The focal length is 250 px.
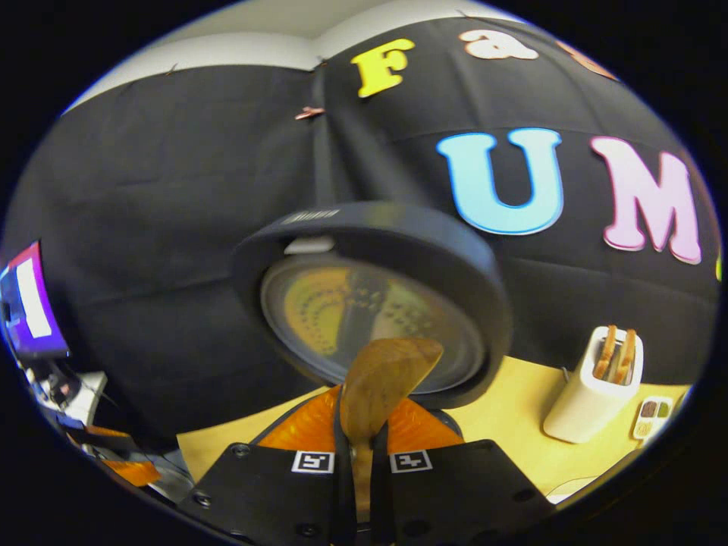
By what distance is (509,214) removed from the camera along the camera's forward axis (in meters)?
0.522

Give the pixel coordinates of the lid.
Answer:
(381, 296)

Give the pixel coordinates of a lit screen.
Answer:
[27,307]

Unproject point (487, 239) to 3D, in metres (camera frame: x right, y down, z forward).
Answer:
(0.314, -0.099, 0.563)

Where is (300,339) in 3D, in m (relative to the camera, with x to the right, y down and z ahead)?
(-0.066, 0.078, 0.241)

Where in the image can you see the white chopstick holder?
[592,394]

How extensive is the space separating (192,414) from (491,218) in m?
1.382

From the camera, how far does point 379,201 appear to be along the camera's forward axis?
2.429ft

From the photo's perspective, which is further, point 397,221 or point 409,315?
point 409,315

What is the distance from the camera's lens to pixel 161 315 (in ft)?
2.133

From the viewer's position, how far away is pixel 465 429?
12.82 inches

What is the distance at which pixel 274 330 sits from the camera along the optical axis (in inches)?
9.23

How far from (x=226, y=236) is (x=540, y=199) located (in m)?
1.046

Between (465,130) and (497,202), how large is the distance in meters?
0.238

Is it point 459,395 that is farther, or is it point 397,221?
point 459,395

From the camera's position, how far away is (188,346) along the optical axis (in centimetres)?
72.4

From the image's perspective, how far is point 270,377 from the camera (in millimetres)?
1016

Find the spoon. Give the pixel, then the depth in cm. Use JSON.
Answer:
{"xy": [377, 383], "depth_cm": 9.2}

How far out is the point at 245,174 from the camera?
2.811ft

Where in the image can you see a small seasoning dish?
(653, 416)

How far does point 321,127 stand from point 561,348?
1151mm

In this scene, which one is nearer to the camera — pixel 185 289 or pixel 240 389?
pixel 185 289
